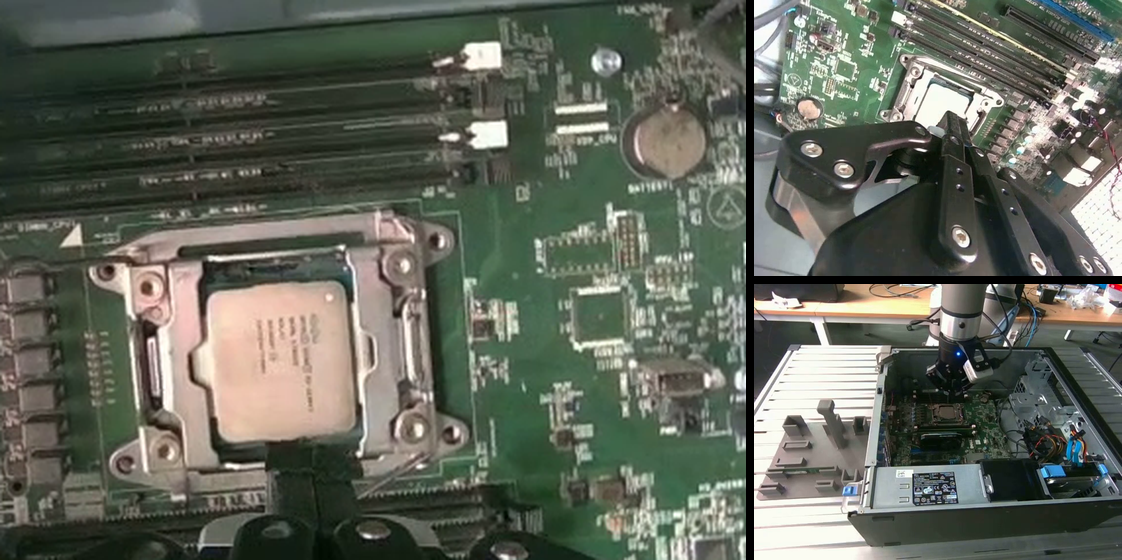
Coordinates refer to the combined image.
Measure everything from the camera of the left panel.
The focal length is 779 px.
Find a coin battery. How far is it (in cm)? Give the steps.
Pixel: (660, 140)
Endpoints: (624, 134), (706, 148)
Span in pixels = sqrt((706 - 624)^2 + (148 - 134)^2) = 83 px
Real span: about 2.3 cm
Depth = focal length * real span / span in pixels = 779 * 2.3 / 83 = 21.6 cm
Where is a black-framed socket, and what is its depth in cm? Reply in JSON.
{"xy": [140, 372], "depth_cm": 21.7}
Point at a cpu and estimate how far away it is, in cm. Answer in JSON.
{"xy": [287, 356], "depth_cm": 21.6}
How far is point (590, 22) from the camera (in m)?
0.222
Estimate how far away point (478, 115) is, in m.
0.214
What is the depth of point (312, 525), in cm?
11.6
